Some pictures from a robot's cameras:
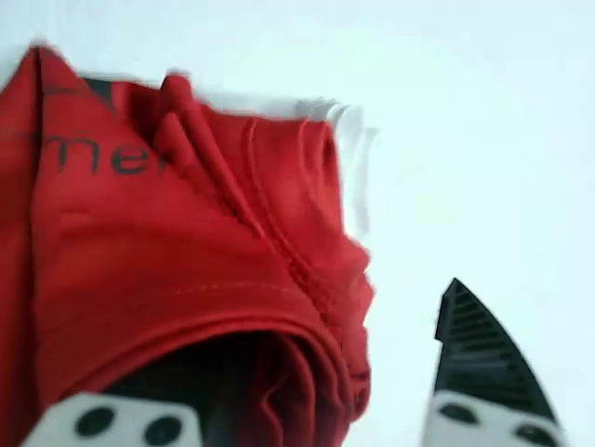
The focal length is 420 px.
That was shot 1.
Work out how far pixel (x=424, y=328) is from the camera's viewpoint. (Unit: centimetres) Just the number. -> 23.9
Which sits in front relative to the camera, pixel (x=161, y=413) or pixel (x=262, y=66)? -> pixel (x=161, y=413)
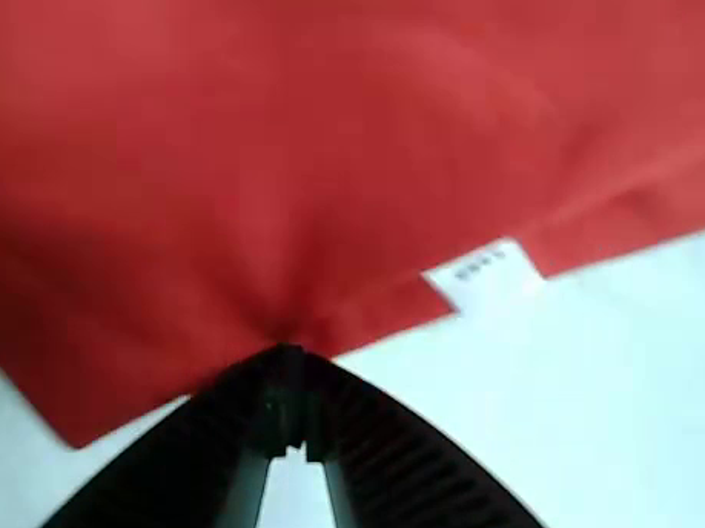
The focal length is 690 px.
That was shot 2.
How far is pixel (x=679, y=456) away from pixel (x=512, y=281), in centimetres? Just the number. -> 5.7
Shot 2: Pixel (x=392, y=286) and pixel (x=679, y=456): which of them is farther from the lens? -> pixel (x=679, y=456)
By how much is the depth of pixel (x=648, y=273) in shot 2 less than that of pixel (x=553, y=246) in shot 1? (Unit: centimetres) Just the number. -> 14.5
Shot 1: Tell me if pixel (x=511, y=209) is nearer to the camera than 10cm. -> no
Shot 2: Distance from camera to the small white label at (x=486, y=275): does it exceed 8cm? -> yes
